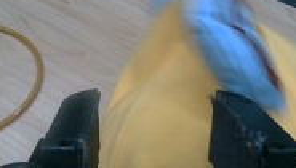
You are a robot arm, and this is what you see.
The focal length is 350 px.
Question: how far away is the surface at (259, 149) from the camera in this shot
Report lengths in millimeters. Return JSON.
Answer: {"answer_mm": 75}

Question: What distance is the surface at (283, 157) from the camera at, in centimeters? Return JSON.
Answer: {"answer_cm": 7.3}

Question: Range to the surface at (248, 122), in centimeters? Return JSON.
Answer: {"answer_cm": 8.4}

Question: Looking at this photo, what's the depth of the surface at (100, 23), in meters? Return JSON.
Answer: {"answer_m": 0.411}

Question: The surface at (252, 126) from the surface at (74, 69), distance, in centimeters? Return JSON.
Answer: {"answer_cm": 29.2}

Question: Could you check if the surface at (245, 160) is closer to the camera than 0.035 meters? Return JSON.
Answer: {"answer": false}

